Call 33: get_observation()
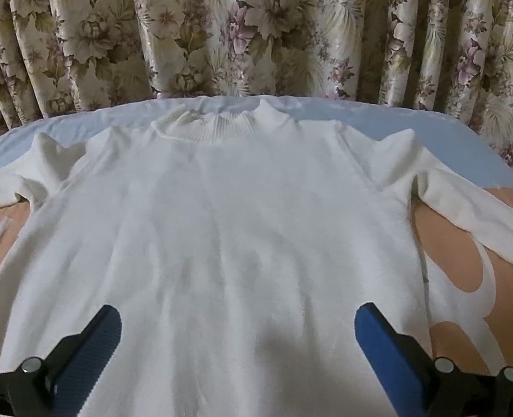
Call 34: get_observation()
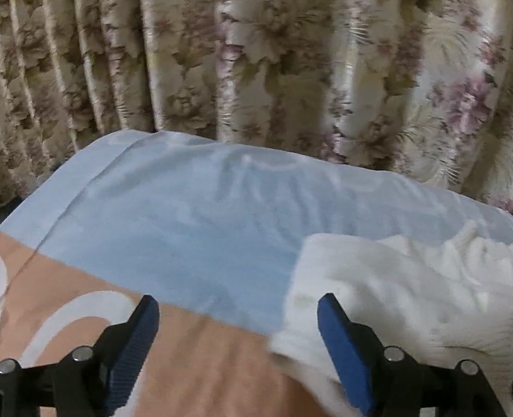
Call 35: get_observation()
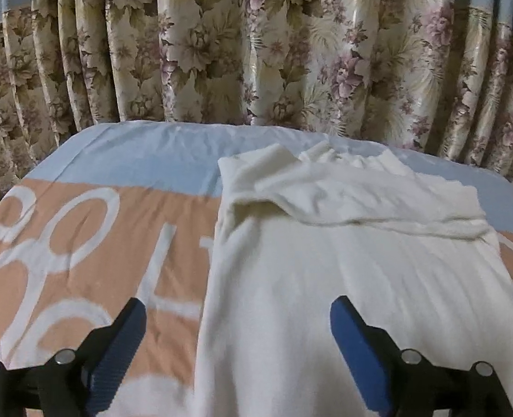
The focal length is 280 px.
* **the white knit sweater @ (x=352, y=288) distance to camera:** 25 cm
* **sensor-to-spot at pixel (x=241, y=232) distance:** 29 cm
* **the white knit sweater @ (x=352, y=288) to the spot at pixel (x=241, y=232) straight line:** 13 cm
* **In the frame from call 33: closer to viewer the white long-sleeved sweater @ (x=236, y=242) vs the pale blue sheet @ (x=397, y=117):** the white long-sleeved sweater
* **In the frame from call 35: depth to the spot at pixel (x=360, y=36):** 51 cm
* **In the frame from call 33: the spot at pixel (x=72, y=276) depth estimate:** 19 cm
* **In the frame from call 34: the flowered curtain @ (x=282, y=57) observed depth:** 48 cm
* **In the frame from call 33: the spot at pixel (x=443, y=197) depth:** 24 cm
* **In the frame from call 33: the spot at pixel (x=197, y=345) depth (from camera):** 15 cm
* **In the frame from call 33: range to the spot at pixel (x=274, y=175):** 28 cm
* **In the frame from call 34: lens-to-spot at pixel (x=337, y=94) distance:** 48 cm
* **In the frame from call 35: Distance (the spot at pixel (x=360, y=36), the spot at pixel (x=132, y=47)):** 58 cm
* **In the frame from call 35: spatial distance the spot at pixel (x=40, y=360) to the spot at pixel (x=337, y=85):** 72 cm
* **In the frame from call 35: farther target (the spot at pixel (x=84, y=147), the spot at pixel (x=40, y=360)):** the spot at pixel (x=84, y=147)
